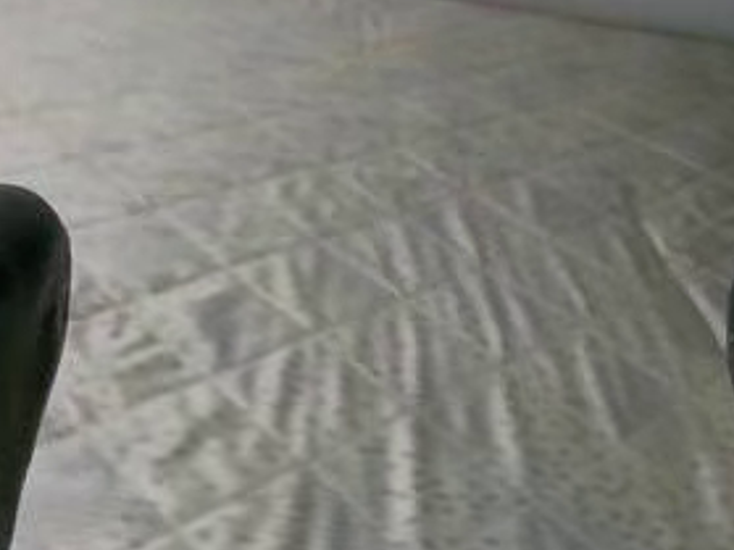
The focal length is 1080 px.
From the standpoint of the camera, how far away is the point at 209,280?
32.16 inches

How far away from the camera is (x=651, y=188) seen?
1088mm

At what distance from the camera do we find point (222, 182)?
93.5cm

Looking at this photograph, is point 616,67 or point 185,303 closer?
point 185,303

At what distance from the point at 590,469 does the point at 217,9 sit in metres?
0.78

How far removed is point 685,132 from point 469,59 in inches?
10.47

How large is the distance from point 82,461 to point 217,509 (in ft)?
0.28

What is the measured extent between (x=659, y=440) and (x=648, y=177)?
0.41 meters

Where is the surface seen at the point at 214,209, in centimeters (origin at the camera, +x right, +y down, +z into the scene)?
(-13.0, -5.7, 90.0)

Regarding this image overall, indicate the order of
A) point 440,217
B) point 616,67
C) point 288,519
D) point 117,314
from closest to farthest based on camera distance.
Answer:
point 288,519
point 117,314
point 440,217
point 616,67

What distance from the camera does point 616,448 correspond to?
0.75 meters

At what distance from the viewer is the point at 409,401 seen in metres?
0.75

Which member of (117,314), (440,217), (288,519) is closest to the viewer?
(288,519)

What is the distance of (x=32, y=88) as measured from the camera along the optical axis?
3.332 ft

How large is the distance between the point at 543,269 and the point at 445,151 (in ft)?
0.67

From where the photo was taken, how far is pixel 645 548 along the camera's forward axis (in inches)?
26.71

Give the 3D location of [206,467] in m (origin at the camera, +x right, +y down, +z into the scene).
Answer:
(-0.098, 0.115, 0.659)

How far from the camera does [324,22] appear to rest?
129.9cm

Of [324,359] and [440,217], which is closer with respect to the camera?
[324,359]

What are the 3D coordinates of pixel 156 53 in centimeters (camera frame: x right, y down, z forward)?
(-22.8, -24.0, 113.6)

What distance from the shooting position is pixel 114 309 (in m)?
0.77

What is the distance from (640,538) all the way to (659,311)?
0.865 ft

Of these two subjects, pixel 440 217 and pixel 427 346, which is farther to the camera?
pixel 440 217
